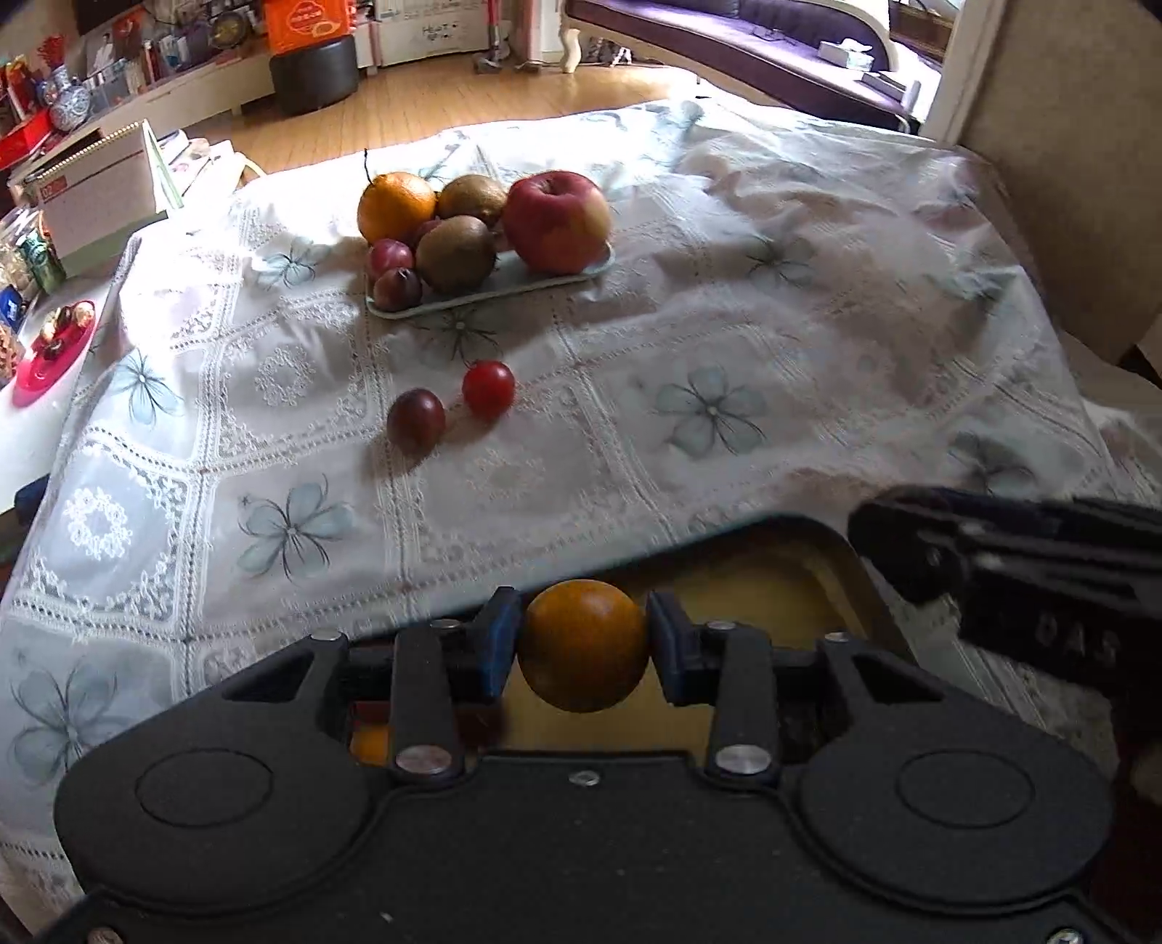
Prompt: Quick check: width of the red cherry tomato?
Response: That'd be about 35 millimeters.

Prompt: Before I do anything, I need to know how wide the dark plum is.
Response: roughly 39 millimeters

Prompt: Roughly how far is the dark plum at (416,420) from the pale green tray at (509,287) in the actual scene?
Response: Just about 133 millimeters.

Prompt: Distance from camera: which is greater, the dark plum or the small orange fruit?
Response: The dark plum, it's more distant.

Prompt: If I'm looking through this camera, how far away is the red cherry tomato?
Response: Estimated at 331 millimeters.

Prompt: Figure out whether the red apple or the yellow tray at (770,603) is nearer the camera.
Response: The yellow tray is closer.

